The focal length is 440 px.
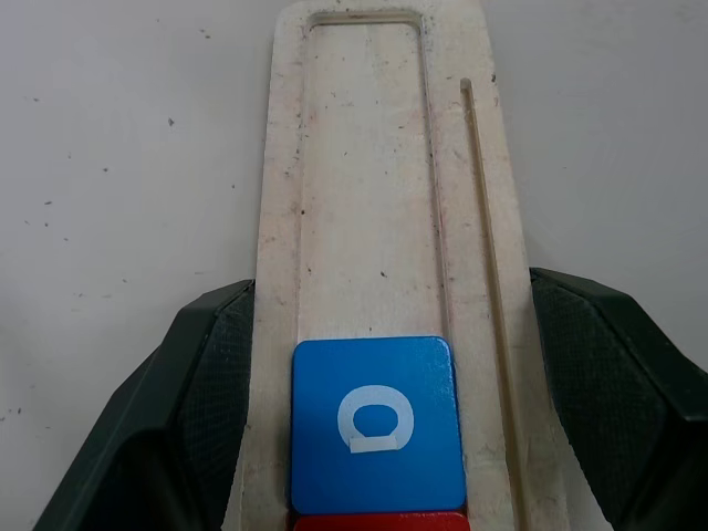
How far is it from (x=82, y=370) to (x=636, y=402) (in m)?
0.111

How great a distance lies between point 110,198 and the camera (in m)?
0.115

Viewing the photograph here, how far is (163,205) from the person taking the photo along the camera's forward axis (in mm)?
114

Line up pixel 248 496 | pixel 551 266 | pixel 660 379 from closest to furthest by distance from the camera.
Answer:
1. pixel 660 379
2. pixel 248 496
3. pixel 551 266

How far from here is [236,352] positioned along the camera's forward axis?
8.6 cm

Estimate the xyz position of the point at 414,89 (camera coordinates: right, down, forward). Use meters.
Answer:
(0.016, -0.049, 0.121)

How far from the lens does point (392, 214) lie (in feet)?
0.357

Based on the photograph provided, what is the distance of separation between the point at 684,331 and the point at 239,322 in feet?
0.318

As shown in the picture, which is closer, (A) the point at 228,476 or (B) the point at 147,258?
(A) the point at 228,476

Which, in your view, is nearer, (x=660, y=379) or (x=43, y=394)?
(x=660, y=379)

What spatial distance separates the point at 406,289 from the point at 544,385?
0.036m

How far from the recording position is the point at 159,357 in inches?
2.66

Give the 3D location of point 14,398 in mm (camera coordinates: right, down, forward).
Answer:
(-78, 31, 99)

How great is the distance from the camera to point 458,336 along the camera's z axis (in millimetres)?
96

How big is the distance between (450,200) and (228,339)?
0.063 m

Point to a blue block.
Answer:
(374, 420)

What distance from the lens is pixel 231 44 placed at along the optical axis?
12.9 cm

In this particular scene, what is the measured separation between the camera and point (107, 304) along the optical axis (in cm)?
10.6
